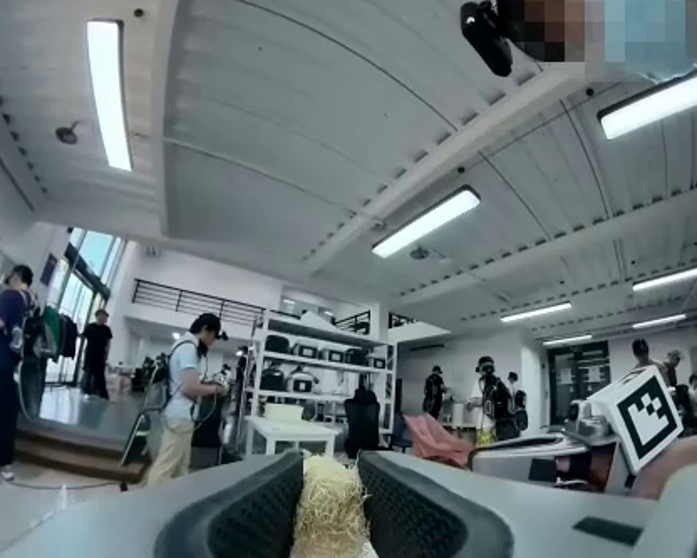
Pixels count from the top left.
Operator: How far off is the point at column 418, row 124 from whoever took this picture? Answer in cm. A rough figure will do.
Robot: 175
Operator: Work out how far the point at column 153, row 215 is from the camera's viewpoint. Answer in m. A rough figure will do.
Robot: 2.66
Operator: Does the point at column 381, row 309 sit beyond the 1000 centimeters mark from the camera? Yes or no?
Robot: no
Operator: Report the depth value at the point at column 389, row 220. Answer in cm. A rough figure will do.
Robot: 279
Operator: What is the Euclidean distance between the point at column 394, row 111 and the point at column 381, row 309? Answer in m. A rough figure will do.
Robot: 3.15
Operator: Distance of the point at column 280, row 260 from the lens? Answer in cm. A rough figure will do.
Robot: 354
